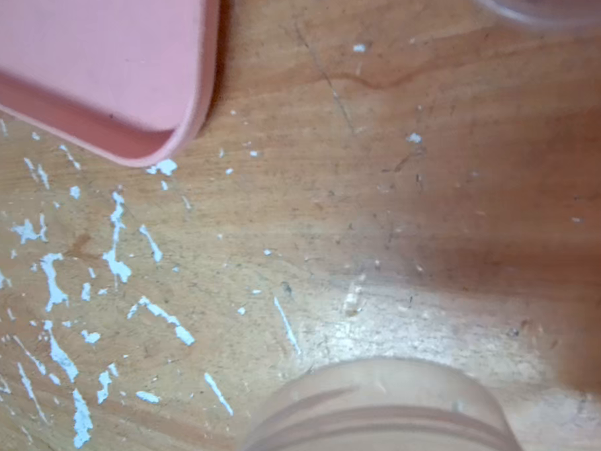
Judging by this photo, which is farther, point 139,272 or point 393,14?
point 139,272

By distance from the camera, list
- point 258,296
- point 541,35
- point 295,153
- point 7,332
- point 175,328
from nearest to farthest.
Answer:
point 541,35, point 295,153, point 258,296, point 175,328, point 7,332

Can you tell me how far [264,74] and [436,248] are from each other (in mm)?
71

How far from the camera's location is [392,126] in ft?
0.390

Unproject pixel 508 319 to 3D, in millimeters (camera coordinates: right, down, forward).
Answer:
(56, 23, 110)

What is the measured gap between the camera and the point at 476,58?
4.03 inches

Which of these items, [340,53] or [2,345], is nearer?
[340,53]

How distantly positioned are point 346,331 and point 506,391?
0.170 ft

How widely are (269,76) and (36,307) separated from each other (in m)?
0.189

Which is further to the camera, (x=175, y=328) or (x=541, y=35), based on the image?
(x=175, y=328)

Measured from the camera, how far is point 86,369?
0.794 ft

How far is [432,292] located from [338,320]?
0.035 meters

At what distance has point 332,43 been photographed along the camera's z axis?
0.124m

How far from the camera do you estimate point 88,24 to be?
0.584 feet

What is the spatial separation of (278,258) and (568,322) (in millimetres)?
91

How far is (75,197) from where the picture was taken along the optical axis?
21.3 cm

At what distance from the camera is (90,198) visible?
20.7 cm

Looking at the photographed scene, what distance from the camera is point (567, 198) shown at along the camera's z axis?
9.6 centimetres

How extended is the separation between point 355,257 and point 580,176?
0.217ft

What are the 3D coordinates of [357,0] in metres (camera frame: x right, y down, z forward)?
(0.016, -0.055, 0.117)

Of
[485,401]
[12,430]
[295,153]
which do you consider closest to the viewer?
[485,401]

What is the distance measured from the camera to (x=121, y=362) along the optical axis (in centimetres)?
22.3

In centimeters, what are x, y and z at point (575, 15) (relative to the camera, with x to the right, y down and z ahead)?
(6.0, -4.3, 8.8)
